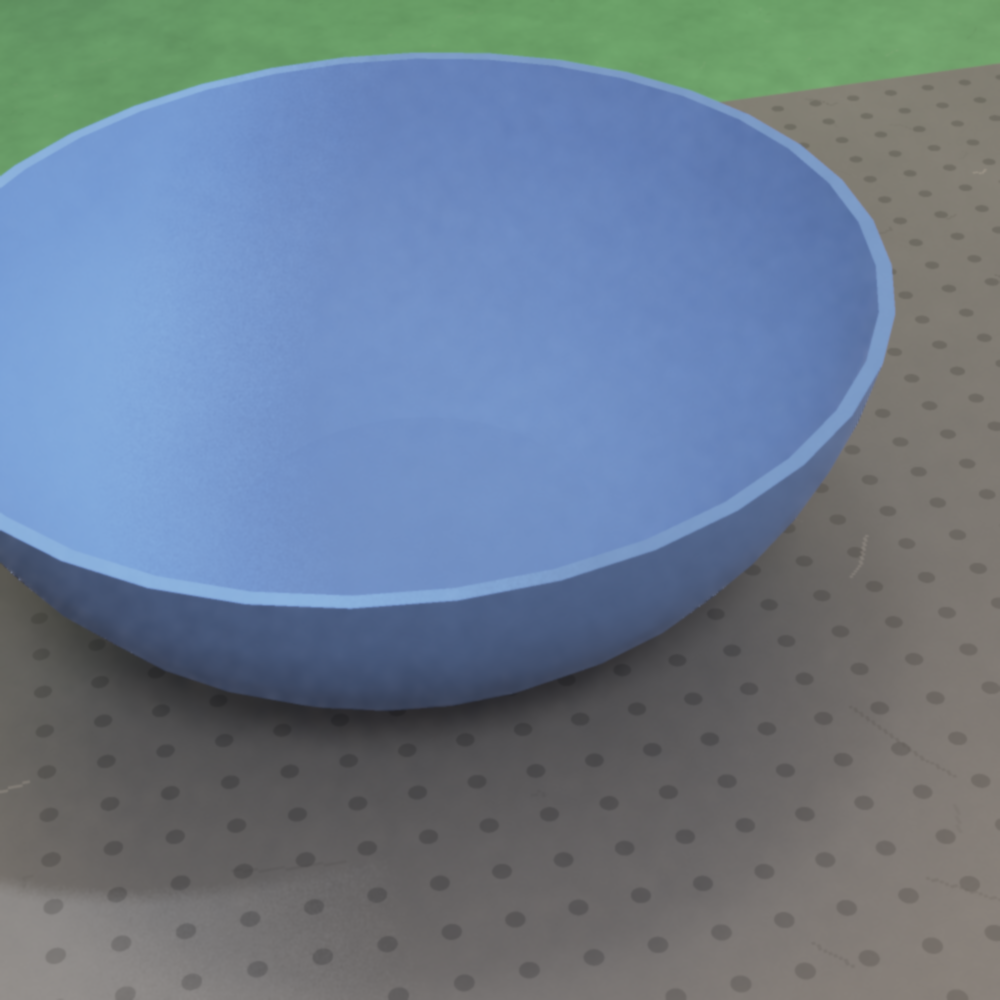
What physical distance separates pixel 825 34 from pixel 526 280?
5.698ft

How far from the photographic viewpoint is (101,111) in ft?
6.746

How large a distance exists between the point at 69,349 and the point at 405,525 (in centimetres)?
8.3

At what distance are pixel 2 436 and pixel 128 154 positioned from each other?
0.079 metres

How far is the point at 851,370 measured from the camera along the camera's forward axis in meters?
0.391

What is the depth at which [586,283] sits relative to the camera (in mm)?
469

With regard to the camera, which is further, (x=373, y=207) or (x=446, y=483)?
(x=373, y=207)

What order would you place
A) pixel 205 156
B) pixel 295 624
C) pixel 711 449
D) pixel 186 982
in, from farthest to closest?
pixel 205 156
pixel 711 449
pixel 186 982
pixel 295 624

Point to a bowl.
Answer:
(419,370)

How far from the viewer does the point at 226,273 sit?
0.470 m

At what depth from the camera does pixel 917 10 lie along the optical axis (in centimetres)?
215.8

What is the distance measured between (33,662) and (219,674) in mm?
79

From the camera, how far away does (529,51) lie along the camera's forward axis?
6.959ft

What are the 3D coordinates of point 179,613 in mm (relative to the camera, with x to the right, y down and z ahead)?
(-52, 18, 330)

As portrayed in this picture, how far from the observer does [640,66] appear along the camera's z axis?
2.084m

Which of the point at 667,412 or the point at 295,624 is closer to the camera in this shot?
the point at 295,624

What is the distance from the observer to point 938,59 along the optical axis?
206.8 cm

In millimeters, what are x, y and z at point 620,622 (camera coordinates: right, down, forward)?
(20, 21, 343)
